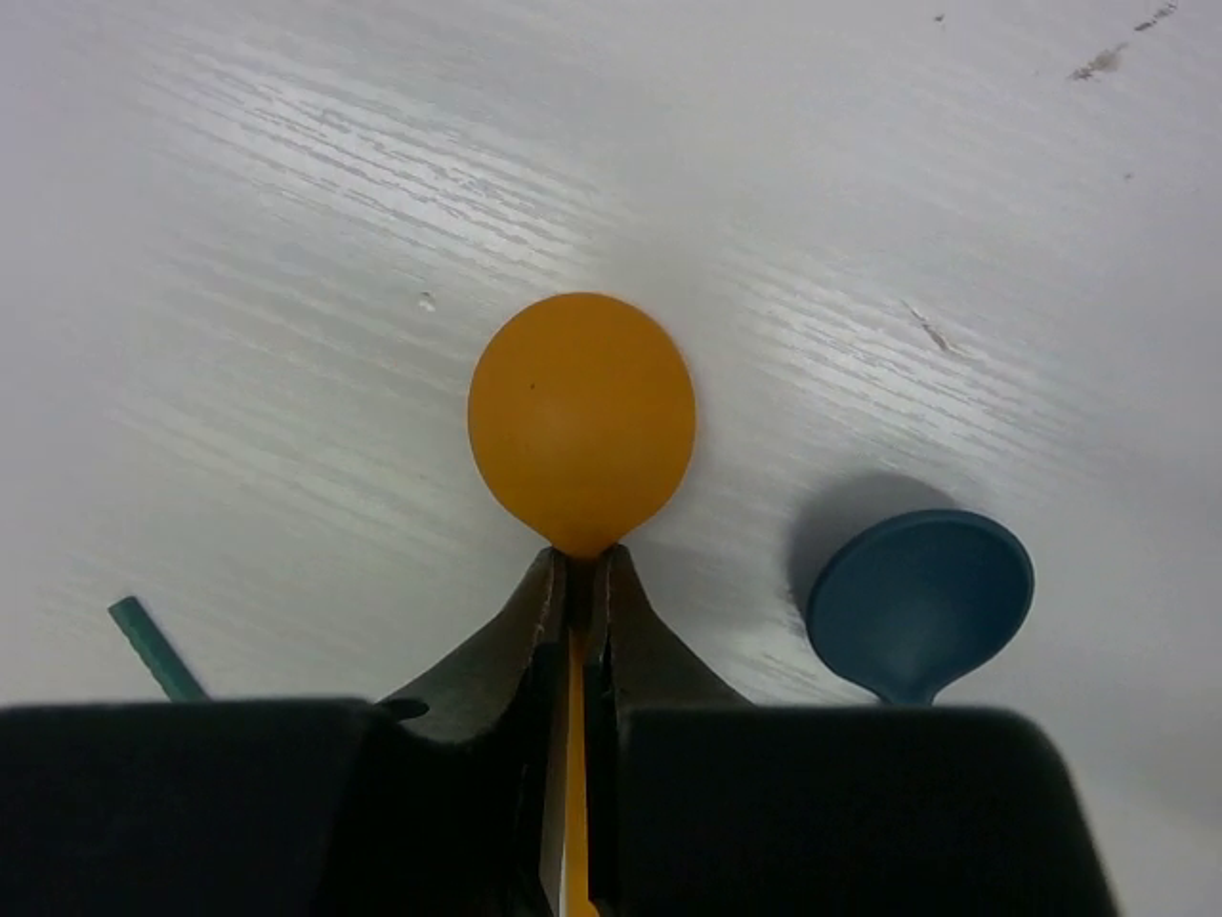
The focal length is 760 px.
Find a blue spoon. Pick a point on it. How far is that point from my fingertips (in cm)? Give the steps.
Where the fingertips would meet: at (588, 561), depth ≈ 14.9 cm
Blue spoon: at (923, 597), depth ≈ 13.3 cm
Forward = object depth − fingertip depth = 13.3 − 14.9 = -1.6 cm
Right of the fingertips ≈ 6.0 cm
Down from the fingertips ≈ 0.4 cm
Total distance = √(forward² + right² + down²) = √((-1.6)² + 6.0² + 0.4²) = 6.2 cm
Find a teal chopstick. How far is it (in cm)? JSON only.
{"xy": [146, 639], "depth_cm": 15.7}
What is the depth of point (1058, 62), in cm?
12.3
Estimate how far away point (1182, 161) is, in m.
0.125
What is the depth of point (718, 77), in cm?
12.6
